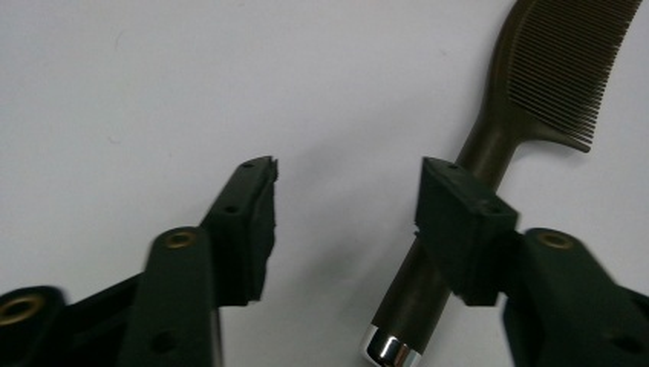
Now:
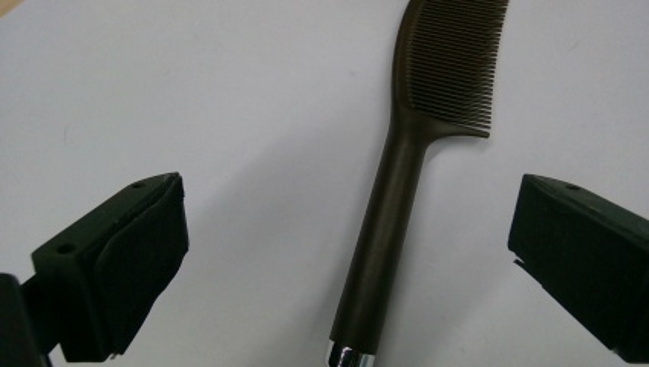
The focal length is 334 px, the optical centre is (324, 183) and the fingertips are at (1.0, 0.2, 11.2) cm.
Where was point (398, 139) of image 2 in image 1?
[489, 127]
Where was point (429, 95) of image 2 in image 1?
[529, 93]
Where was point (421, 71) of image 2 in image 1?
[525, 66]
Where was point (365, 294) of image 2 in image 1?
[424, 282]
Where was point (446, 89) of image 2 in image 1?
[549, 91]
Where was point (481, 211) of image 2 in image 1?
[563, 229]
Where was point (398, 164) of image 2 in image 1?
[488, 151]
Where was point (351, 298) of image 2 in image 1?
[406, 285]
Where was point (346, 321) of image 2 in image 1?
[396, 309]
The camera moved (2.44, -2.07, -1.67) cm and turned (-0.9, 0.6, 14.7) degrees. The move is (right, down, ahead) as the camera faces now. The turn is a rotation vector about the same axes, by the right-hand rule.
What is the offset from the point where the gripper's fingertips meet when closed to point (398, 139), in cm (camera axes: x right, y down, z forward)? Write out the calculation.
In image 1: (489, 127)
Lens distortion: small
With the camera's turn undone = (489, 127) rotated by (0.9, -0.6, -14.7) degrees = (465, 82)
Disparity in x = 465 − 398 = 67 px
Pixels from centre = 465 − 324 = 141 px
Depth = (focal length × move right − pixels from centre × move ahead) ÷ disparity = (334 × 2.44 − 141 × (-1.67)) ÷ 67 = (814.96 − (-235.47)) ÷ 67 = 1050.43 ÷ 67 = 15.7 cm
Right of the camera = (x − centre x) × depth ÷ focal length = (398 − 324) × 15.7 ÷ 334 = 3.5 cm
Down from the camera = (y − centre y) × depth ÷ focal length = (139 − 183) × 15.7 ÷ 334 = -2.1 cm
Offset = (right, down, depth) − fingertips = (3.5, -2.1, 15.7) − (1.0, 0.2, 11.2) = (2.5, -2.3, 4.5) cm
Between the fingers? no
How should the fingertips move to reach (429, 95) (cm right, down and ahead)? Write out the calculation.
In image 1: (529, 93)
Lens distortion: small
With the camera's turn undone = (529, 93) rotated by (0.9, -0.6, -14.7) degrees = (495, 39)
Disparity in x = 495 − 429 = 66 px
Pixels from centre = 495 − 324 = 171 px
Depth = (focal length × move right − pixels from centre × move ahead) ÷ disparity = (334 × 2.44 − 171 × (-1.67)) ÷ 66 = (814.96 − (-285.57)) ÷ 66 = 1100.53 ÷ 66 = 16.7 cm
Right of the camera = (x − centre x) × depth ÷ focal length = (429 − 324) × 16.7 ÷ 334 = 5.2 cm
Down from the camera = (y − centre y) × depth ÷ focal length = (95 − 183) × 16.7 ÷ 334 = -4.4 cm
Offset = (right, down, depth) − fingertips = (5.2, -4.4, 16.7) − (1.0, 0.2, 11.2) = (4.2, -4.6, 5.5) cm
Between the fingers? no
